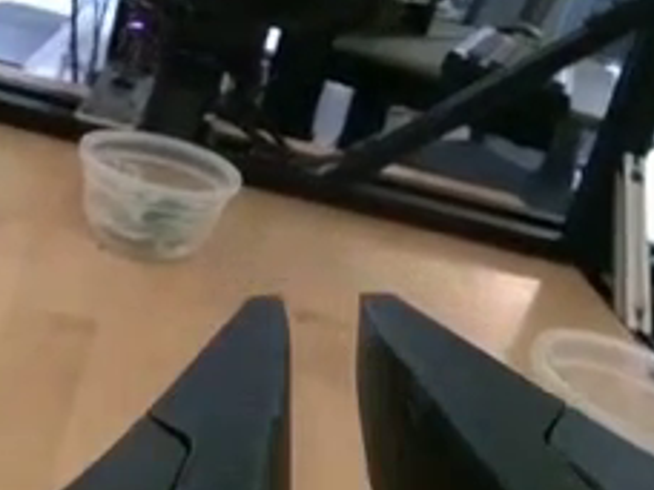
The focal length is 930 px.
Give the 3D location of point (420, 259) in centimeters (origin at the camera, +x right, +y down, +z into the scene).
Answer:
(6.9, 1.0, 72.8)

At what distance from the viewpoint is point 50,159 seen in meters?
0.69

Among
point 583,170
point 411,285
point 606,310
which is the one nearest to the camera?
point 411,285

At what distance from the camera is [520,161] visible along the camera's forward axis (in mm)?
1112

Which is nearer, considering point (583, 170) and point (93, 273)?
point (93, 273)

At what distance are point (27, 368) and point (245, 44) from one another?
0.39 m

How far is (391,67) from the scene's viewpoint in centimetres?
124.4

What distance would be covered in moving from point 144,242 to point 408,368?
0.51 m

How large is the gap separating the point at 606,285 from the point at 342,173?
0.23 meters

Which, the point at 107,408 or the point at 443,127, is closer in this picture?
the point at 107,408

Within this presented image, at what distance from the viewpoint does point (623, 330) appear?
2.340ft

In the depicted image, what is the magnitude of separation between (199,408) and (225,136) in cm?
73.0

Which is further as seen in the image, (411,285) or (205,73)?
(205,73)

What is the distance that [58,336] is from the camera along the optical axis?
468 mm

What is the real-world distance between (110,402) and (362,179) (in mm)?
419

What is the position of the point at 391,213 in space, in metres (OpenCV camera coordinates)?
(0.052, -0.028, 0.799)

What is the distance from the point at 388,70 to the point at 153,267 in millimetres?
740

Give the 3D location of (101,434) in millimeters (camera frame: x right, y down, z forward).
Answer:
(-100, 83, 407)

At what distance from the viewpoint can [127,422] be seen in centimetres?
42.0

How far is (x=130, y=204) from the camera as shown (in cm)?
56.3

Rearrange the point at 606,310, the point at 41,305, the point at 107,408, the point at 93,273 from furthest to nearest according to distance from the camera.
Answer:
the point at 606,310 > the point at 93,273 > the point at 41,305 > the point at 107,408

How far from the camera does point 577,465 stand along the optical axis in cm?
6.9

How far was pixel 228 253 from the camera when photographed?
2.064 ft
